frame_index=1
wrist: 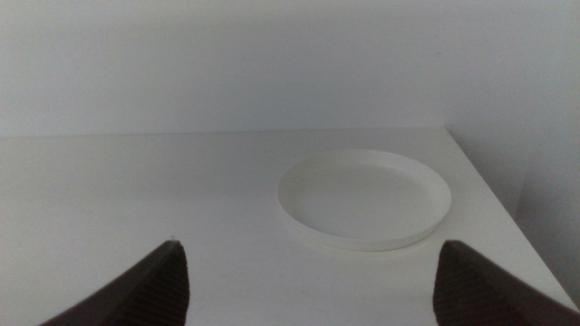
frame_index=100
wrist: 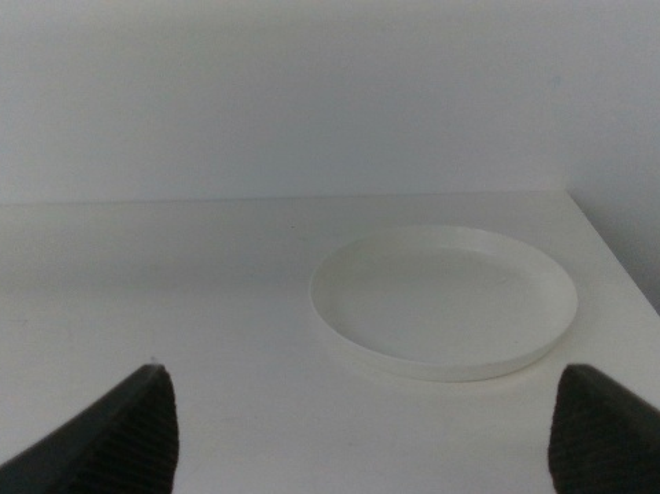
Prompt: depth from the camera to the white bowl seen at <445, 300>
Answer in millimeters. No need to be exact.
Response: 463 mm

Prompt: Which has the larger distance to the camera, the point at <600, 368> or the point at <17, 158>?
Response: the point at <17, 158>

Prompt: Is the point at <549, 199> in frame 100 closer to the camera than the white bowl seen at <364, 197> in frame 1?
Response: nope

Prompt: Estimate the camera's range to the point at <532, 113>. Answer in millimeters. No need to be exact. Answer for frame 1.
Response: 626 mm

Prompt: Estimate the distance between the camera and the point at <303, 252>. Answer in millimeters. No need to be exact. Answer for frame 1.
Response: 390 mm

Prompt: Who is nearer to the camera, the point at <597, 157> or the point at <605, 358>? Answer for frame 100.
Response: the point at <605, 358>

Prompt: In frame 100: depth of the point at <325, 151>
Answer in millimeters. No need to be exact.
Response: 630 mm

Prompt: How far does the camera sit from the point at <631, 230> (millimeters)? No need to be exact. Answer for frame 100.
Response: 660 mm

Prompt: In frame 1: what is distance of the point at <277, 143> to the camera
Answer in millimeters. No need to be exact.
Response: 610 mm

